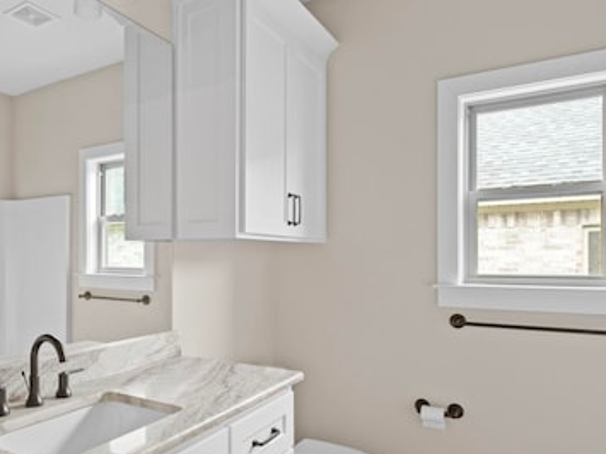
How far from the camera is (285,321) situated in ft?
8.73

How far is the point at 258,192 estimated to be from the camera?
1906 mm

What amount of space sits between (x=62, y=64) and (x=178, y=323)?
1051mm

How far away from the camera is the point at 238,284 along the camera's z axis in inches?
93.3

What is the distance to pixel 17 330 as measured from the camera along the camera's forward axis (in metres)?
1.27

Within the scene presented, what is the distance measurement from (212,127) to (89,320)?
0.83 m

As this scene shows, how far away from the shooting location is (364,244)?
2503 mm

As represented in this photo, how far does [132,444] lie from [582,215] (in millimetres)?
1997

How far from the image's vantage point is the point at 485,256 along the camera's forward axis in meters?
2.37

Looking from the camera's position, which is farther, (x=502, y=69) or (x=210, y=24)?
(x=502, y=69)

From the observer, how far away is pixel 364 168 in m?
2.52

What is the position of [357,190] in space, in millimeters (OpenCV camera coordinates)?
(248, -175, 2533)

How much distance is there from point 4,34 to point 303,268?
1766 mm

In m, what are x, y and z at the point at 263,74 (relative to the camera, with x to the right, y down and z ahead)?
(-0.17, -0.60, 1.97)

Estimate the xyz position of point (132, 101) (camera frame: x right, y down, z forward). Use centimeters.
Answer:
(-64, -47, 177)

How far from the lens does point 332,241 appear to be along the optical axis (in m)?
2.57

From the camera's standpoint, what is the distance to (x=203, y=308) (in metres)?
2.10

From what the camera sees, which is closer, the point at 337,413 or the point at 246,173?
the point at 246,173

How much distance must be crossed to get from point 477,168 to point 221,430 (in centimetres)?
170

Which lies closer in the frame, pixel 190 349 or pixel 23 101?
pixel 23 101

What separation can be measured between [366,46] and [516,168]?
905 millimetres

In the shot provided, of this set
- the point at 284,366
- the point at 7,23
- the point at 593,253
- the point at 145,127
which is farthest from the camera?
the point at 284,366

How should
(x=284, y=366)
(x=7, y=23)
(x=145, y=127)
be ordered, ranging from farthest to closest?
(x=284, y=366) → (x=145, y=127) → (x=7, y=23)
